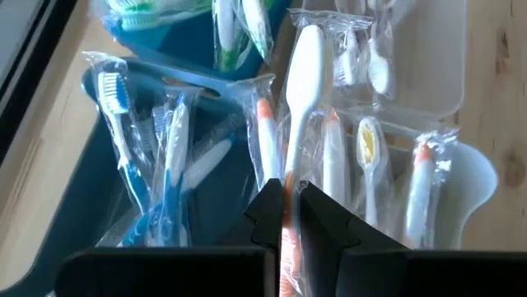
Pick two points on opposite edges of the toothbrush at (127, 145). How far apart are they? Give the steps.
Physical size ≈ 10.1 cm
Edges: (106, 72), (146, 211)
Apparent size = √((146 − 106)² + (211 − 72)²) = 145 px
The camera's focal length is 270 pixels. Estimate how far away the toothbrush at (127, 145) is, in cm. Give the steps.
Distance = focal length × physical size / apparent size = 270 × 10.1 / 145 = 18.8 cm
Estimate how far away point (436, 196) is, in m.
0.174
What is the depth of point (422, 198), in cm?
16.4
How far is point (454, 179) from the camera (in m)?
0.178
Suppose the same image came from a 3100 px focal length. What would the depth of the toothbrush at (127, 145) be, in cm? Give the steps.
Distance = focal length × physical size / apparent size = 3100 × 10.1 / 145 = 215.9 cm
